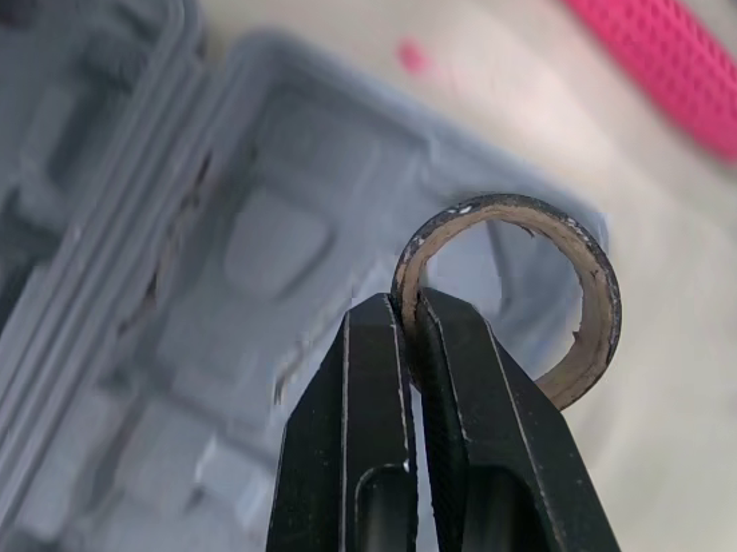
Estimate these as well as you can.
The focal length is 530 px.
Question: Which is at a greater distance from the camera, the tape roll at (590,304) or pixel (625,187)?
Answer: It would be pixel (625,187).

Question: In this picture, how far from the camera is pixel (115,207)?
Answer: Estimated at 14.3 cm.

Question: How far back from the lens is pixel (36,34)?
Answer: 14.5 cm or so.

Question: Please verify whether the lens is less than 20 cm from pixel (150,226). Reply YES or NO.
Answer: YES

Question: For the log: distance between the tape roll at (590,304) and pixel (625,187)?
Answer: ~9.2 cm

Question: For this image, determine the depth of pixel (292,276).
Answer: Somewhere near 15.7 cm.

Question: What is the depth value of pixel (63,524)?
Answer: Around 15.7 cm.

